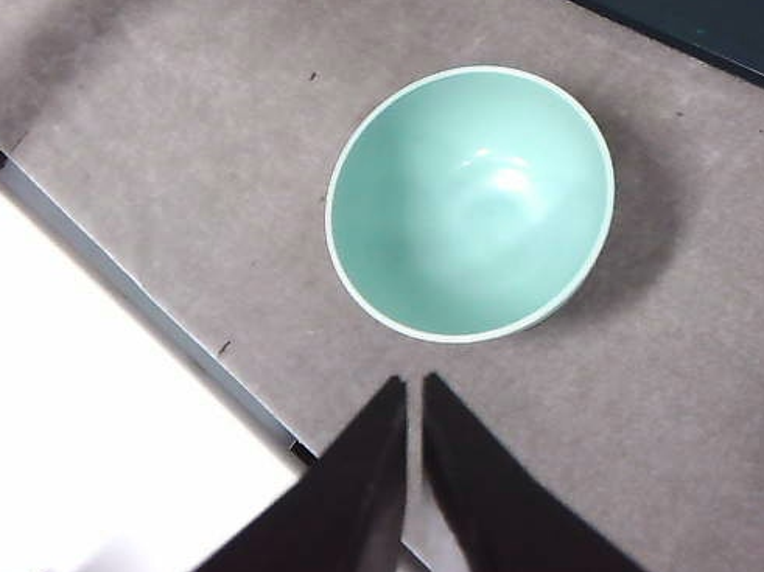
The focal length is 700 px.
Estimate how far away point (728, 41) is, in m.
0.319
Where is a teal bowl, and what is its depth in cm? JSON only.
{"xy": [472, 205], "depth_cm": 33.9}
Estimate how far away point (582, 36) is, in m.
0.351
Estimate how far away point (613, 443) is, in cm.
28.8
